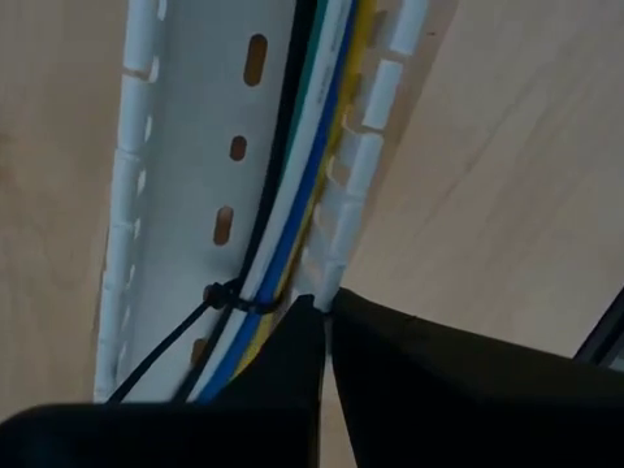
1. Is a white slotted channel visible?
yes
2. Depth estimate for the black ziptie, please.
0.140 m
